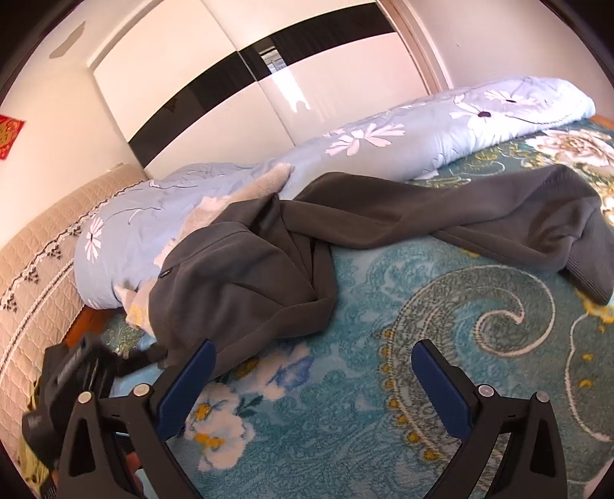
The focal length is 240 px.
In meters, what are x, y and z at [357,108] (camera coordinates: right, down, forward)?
(0.275, -0.973, 1.158)

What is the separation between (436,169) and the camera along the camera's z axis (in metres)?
0.333

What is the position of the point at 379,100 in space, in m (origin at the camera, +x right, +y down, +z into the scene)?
(0.407, -1.026, 1.121)

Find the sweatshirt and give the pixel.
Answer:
(268, 260)

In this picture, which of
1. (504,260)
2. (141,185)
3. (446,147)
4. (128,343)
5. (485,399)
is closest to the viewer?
(485,399)

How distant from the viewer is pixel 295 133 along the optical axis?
1254 mm

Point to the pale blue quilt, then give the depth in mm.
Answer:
(383, 145), 406 mm

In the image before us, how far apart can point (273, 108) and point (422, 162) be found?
3.970 ft

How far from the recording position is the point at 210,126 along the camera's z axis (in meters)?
1.184

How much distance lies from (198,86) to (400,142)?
4.611 feet

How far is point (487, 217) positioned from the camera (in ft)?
0.658

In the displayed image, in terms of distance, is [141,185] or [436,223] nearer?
[436,223]

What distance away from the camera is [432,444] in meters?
0.102

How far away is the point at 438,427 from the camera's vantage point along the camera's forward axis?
0.109m

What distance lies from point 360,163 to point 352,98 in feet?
3.653

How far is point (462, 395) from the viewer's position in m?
0.063

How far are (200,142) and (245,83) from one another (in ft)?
1.546

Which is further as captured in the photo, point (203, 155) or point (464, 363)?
point (203, 155)

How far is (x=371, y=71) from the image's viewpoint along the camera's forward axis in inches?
39.65
